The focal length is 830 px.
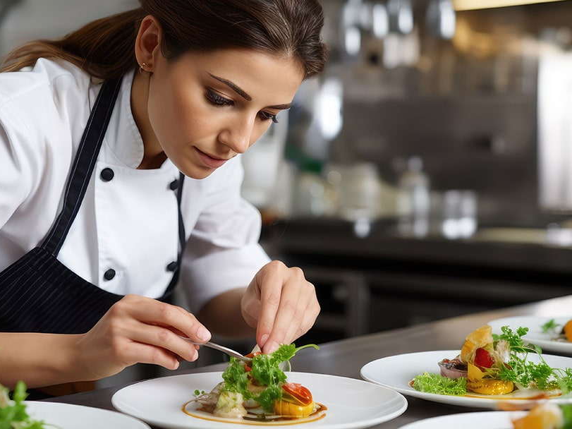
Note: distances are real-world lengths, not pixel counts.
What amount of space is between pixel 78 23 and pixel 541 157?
284 cm

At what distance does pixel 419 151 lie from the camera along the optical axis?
5318mm

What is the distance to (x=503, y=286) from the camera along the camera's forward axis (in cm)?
391

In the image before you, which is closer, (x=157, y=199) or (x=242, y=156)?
(x=157, y=199)

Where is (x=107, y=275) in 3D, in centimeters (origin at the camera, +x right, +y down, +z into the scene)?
(-34, 12, 157)

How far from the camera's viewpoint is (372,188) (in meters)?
5.20

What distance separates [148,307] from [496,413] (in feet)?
1.54

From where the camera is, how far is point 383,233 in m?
4.42

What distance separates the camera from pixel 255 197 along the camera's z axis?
4982 millimetres

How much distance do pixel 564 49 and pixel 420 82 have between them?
0.90m

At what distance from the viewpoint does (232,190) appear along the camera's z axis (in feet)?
6.09

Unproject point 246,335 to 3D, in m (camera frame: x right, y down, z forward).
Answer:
(-0.09, 0.26, 1.80)

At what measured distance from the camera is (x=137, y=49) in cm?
148

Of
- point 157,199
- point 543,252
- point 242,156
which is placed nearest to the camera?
point 157,199

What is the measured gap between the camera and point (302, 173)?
5.53 m

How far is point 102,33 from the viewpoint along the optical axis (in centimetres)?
162

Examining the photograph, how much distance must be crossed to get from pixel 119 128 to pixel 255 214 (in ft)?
1.56

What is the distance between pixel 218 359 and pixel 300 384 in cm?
236

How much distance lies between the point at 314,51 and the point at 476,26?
12.9 feet

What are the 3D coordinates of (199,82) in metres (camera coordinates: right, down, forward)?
(-0.14, -0.21, 1.35)

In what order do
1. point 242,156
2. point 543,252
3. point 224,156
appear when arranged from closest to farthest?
point 224,156
point 543,252
point 242,156

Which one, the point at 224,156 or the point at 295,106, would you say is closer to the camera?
the point at 224,156

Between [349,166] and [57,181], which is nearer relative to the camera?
[57,181]
